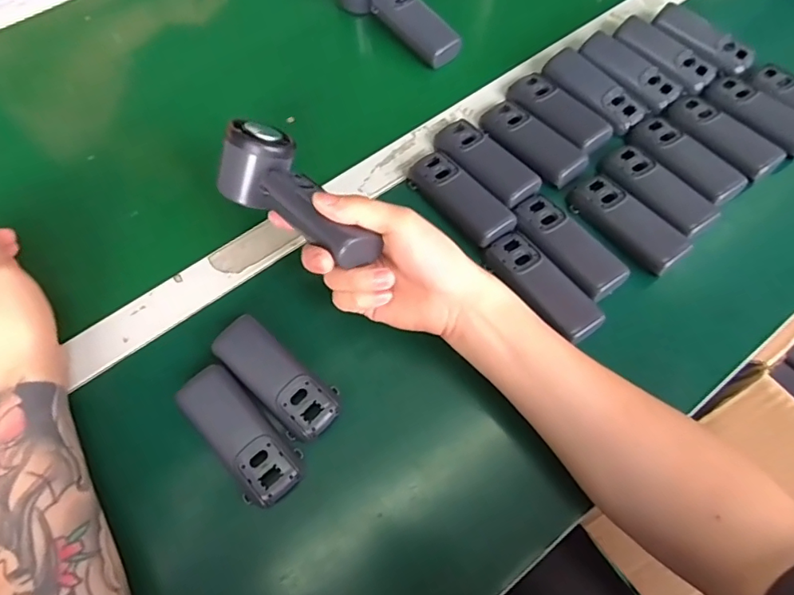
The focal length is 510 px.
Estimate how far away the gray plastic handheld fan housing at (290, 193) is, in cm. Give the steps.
Opposite edges: (222, 146), (382, 243)
Actual span: about 13.9 cm
Span in pixels = sqrt((382 - 222)^2 + (243 - 146)^2) = 187 px
Distance = focal length * actual span / span in pixels = 510 * 13.9 / 187 = 37.9 cm
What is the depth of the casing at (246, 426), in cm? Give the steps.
Opposite edges: (196, 375), (285, 494)
Actual span: about 10.7 cm
Span in pixels = sqrt((285 - 196)^2 + (494 - 375)^2) = 149 px
Distance = focal length * actual span / span in pixels = 510 * 10.7 / 149 = 36.6 cm
